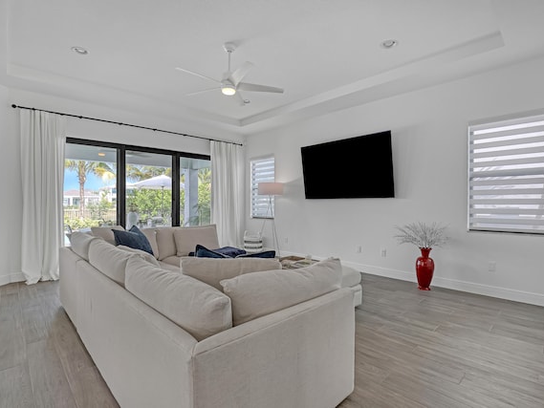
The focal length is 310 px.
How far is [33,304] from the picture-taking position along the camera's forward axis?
10.9ft

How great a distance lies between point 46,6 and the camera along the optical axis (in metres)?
2.60

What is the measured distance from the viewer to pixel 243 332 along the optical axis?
1182 mm

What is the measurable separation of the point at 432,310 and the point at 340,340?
2.15 metres

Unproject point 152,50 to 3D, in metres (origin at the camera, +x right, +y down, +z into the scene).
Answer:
(-1.33, -1.71, 3.38)

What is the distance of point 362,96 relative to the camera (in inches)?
179

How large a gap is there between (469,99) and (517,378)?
320 cm

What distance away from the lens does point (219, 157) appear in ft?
21.5

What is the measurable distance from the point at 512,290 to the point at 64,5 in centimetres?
540

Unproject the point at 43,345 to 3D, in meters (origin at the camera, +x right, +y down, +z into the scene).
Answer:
(-1.80, 1.12, 2.39)

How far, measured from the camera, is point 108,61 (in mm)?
3621

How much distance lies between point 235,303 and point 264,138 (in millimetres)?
5673

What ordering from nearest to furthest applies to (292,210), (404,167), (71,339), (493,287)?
1. (71,339)
2. (493,287)
3. (404,167)
4. (292,210)

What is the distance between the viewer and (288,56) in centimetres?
358

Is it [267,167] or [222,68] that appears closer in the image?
[222,68]

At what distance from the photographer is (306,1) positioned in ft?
8.57

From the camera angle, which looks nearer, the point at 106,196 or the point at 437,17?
the point at 437,17

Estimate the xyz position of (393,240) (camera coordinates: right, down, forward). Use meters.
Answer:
(1.82, 0.55, 4.64)

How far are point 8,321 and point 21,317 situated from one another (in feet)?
0.34

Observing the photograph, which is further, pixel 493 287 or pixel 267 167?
pixel 267 167

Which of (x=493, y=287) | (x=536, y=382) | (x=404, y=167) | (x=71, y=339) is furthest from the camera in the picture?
(x=404, y=167)

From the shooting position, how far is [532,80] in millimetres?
3486

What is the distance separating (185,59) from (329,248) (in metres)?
3.72
